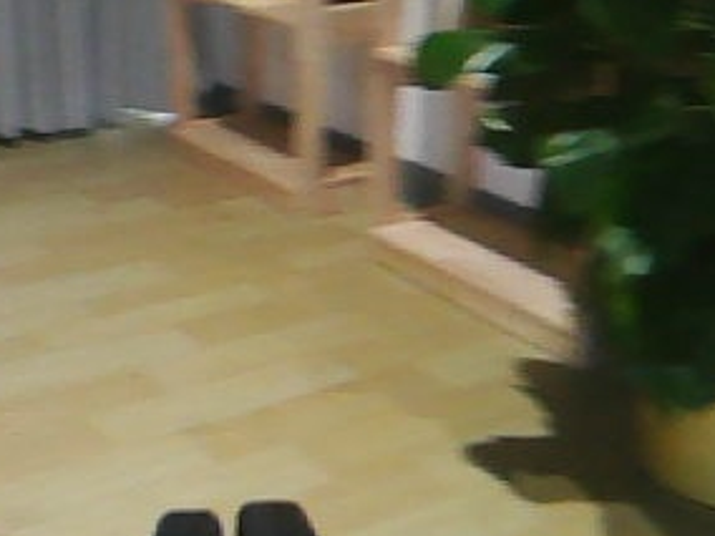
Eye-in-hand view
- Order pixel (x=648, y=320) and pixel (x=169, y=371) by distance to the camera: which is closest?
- pixel (x=648, y=320)
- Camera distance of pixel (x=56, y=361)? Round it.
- around 222 cm
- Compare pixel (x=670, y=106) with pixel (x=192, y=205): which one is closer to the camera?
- pixel (x=670, y=106)
